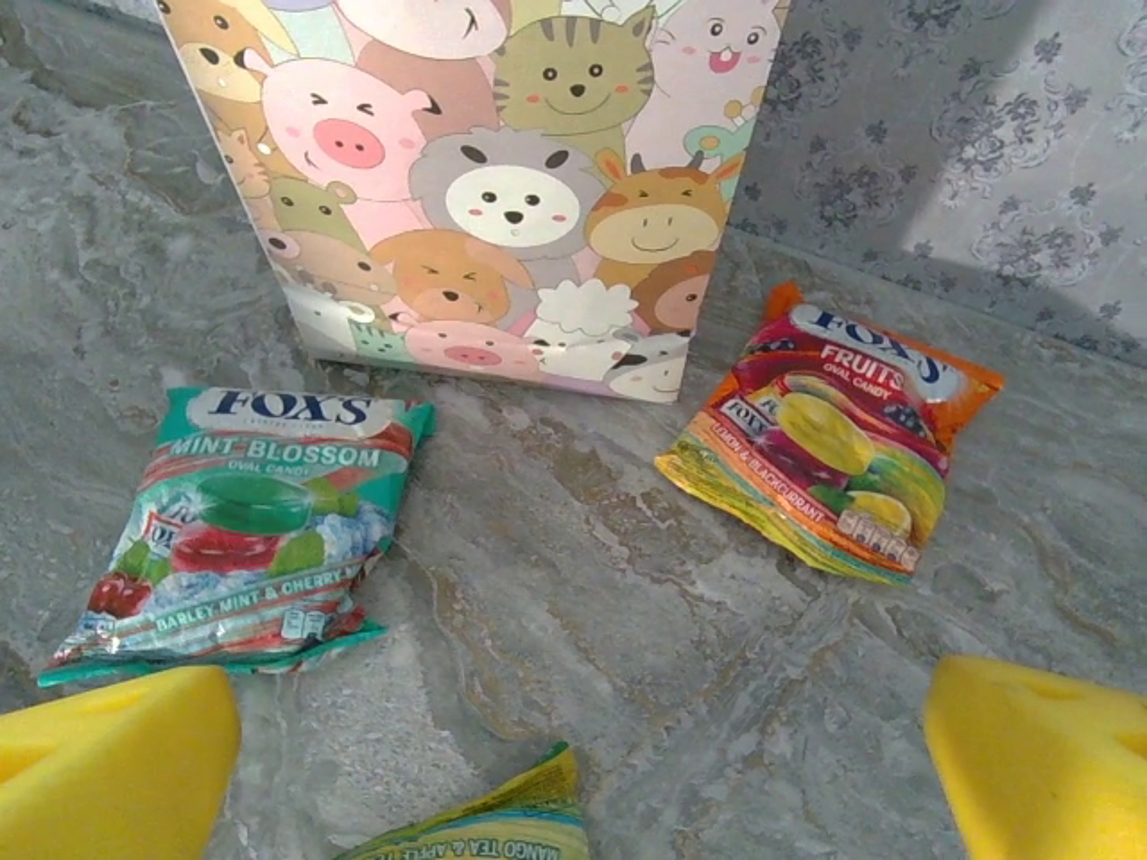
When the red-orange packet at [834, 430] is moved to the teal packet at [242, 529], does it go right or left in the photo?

left

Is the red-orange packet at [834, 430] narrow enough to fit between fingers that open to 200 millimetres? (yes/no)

Yes.

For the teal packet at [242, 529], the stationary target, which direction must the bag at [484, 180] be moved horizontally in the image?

left

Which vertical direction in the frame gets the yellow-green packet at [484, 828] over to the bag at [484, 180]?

up

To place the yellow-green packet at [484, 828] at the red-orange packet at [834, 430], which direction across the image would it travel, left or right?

right

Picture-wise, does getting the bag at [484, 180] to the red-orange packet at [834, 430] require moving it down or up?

down

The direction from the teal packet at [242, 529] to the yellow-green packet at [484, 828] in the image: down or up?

down

